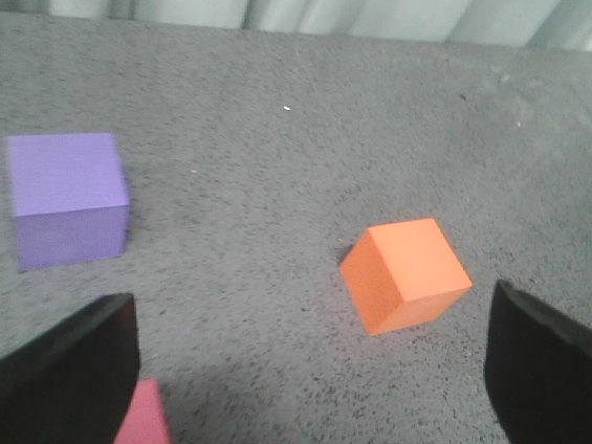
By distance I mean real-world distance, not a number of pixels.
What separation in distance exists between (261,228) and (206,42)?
23.2cm

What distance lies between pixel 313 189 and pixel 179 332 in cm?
17.8

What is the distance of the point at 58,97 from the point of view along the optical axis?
0.422 m

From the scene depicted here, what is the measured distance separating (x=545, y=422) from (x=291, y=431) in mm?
265

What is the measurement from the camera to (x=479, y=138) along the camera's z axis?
1.910 ft

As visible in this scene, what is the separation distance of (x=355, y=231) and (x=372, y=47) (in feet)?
0.956

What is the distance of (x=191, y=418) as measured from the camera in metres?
0.312

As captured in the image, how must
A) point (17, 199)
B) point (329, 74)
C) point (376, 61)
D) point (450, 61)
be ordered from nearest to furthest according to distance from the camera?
point (17, 199)
point (329, 74)
point (376, 61)
point (450, 61)

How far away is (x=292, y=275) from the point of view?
0.394 meters

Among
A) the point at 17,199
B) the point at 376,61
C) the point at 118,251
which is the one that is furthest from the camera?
the point at 376,61

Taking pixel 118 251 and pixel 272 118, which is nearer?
pixel 118 251

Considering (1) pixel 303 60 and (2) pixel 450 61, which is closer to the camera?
(1) pixel 303 60

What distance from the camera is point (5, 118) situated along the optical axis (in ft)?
1.295

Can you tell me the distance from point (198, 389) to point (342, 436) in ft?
0.316

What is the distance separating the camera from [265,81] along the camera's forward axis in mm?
521

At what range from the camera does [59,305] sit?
327 mm

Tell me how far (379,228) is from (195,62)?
0.864ft

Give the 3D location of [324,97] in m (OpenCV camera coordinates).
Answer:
(0.030, -0.131, 0.536)

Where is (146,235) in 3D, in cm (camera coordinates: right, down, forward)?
(-10.8, 0.9, 37.4)

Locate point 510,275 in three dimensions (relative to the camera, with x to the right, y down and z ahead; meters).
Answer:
(0.196, 0.049, 0.468)

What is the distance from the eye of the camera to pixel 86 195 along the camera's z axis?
30.8cm

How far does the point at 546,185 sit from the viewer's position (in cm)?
56.8
